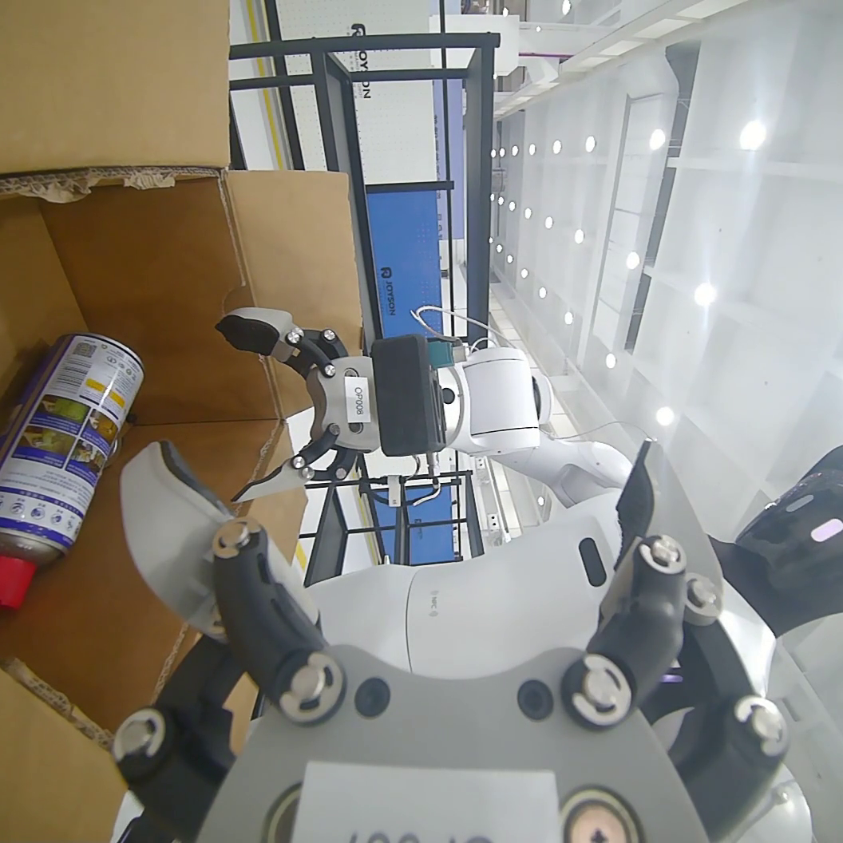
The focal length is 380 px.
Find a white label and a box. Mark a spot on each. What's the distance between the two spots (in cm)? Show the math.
White label: at (356, 387), depth: about 28.9 cm
Box: at (108, 218), depth: about 28.4 cm
Offset across the image: about 24.5 cm
Depth offset = 28.9 - 28.4 = 0.5 cm
Total distance = sqrt(offset across the image^2 + depth offset^2) = sqrt(24.5^2 + 0.5^2) = 24.5 cm
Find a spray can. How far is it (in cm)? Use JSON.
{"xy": [73, 437], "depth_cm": 24.1}
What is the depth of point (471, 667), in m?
0.48
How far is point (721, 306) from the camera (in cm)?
392.7
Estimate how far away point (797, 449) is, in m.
3.47
